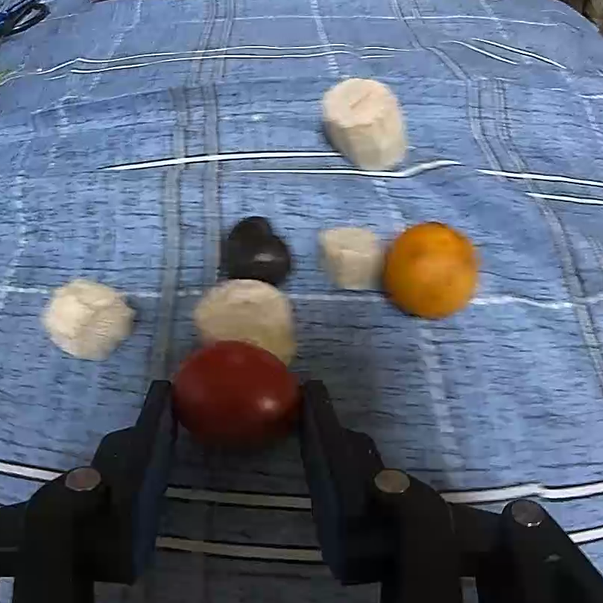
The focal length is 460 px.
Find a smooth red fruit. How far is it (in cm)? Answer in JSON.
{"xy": [237, 395], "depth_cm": 10.2}
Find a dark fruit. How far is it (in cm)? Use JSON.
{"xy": [253, 250], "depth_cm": 15.0}
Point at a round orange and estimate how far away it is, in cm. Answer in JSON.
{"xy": [431, 267], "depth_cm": 12.9}
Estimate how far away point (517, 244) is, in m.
0.155
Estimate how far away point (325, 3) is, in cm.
33.3
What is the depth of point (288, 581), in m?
0.098
